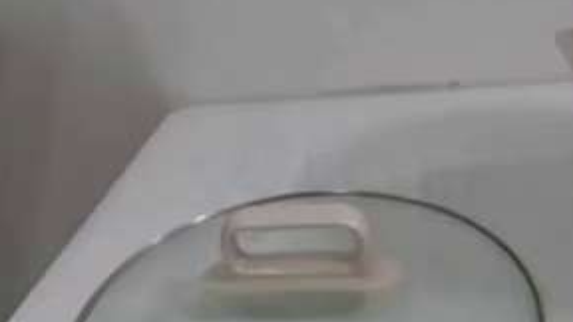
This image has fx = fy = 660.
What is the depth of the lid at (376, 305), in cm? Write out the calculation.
True span: about 28.7 cm
Opposite edges: (88, 305), (540, 305)
Span in the image = 540 - 88 = 452 px
Depth = focal length * true span / span in the image = 660 * 28.7 / 452 = 41.9 cm
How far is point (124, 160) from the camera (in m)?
0.793
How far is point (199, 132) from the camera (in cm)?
68.0
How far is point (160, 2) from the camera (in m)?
0.705
